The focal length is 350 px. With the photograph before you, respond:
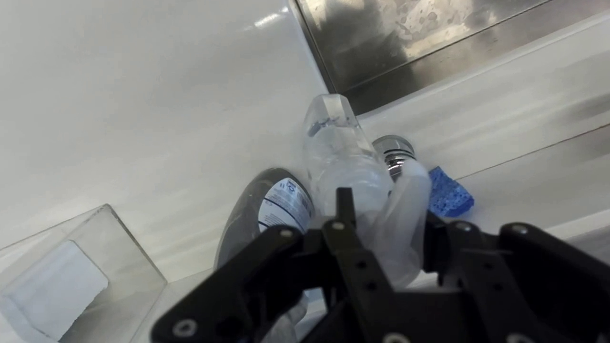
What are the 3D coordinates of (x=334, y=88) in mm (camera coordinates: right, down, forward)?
(24, -78, 325)

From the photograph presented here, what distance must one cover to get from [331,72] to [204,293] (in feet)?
0.866

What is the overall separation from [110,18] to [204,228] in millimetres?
210

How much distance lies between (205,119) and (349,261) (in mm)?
257

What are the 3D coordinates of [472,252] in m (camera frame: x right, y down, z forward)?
(0.048, 0.024, 0.103)

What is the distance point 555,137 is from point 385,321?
318mm

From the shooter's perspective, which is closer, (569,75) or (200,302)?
(200,302)

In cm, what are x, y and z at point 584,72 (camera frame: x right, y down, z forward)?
(22.7, -8.3, 28.8)

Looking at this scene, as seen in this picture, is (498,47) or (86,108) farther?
(86,108)

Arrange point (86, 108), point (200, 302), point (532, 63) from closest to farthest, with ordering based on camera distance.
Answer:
point (200, 302) → point (532, 63) → point (86, 108)

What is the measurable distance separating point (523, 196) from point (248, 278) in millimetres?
255

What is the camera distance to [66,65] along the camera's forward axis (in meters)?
0.308

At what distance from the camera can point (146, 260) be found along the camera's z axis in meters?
0.385

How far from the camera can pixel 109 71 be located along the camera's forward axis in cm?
30.8

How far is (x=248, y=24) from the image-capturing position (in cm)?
28.7

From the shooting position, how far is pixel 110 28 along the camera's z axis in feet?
0.964

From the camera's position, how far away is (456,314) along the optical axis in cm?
8.7

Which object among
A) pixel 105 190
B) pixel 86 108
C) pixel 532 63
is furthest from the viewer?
pixel 105 190

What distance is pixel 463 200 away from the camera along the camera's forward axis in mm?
266

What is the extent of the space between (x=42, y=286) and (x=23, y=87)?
179 millimetres

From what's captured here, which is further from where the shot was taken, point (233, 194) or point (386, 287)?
point (233, 194)

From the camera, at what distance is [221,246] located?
237 mm

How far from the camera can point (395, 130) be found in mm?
316
